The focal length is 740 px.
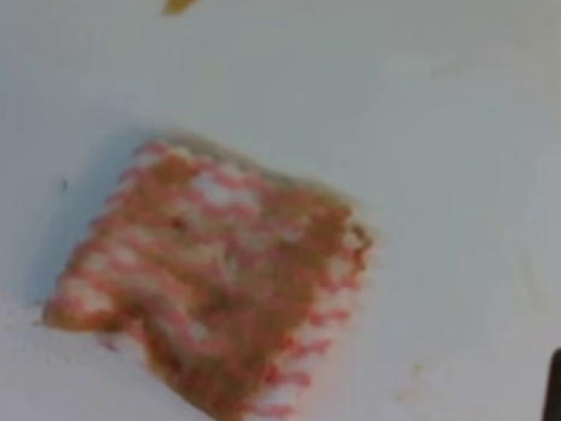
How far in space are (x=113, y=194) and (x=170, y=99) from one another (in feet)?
0.170

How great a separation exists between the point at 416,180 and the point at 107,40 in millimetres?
160

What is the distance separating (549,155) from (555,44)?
0.053 m

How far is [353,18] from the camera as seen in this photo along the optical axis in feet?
1.131

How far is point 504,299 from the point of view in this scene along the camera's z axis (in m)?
0.305

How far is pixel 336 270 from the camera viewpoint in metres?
0.313

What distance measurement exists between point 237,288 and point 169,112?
0.089m

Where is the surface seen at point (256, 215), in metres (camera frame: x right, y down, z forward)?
(-0.011, 0.002, 0.323)

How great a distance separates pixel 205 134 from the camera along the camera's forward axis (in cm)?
33.7

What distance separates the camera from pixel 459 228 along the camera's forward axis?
315mm

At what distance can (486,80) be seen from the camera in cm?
33.1

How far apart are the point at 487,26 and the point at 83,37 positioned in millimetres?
189

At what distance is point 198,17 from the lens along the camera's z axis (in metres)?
0.354

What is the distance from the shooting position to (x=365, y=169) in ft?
1.067

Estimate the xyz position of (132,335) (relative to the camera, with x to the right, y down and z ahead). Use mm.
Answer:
(-62, 52, 313)

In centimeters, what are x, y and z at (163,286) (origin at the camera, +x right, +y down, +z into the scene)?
(-5.0, 3.2, 31.5)

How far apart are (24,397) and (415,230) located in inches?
7.04

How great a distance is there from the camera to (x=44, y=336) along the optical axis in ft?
1.051
